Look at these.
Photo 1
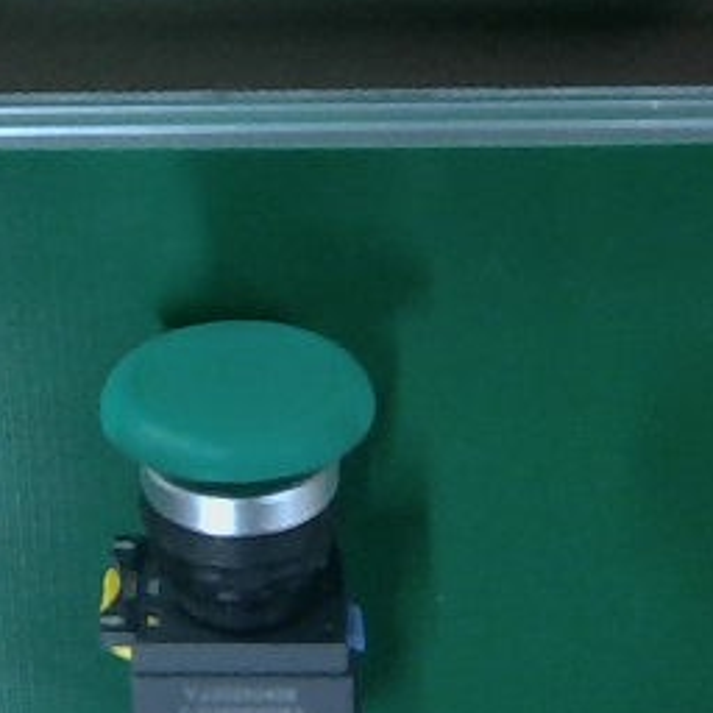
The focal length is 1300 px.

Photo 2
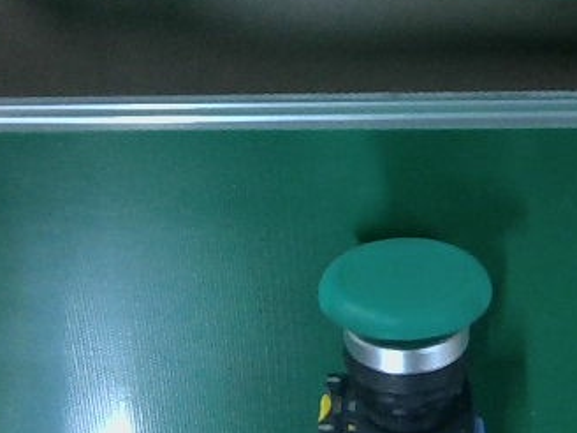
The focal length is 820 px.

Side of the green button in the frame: right.
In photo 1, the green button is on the left.
